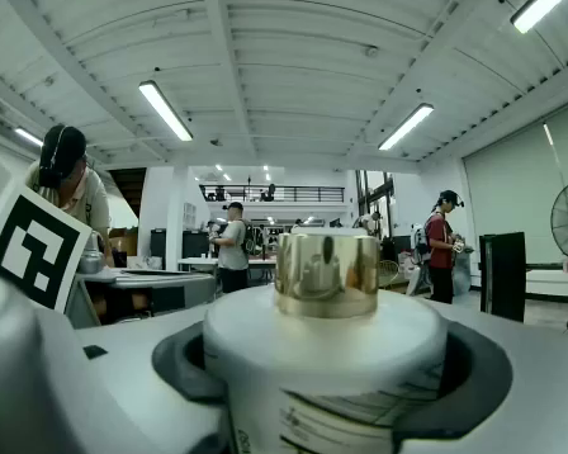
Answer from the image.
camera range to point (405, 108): 190.4cm.
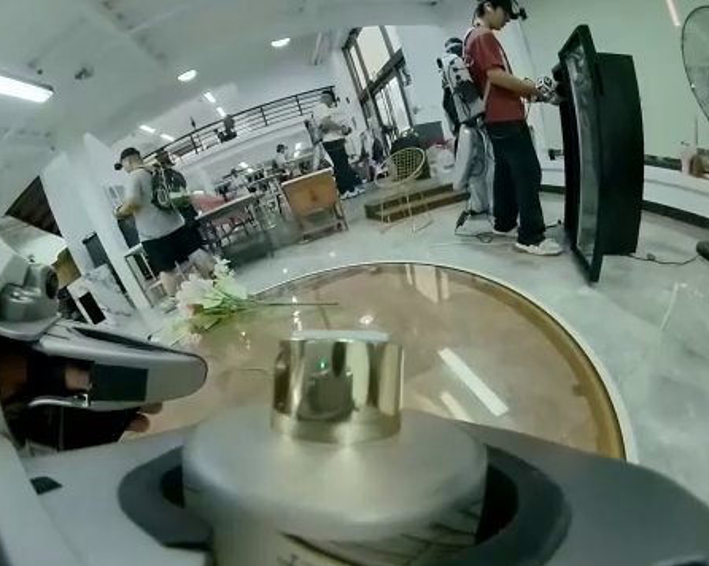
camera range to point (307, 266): 204.1cm.
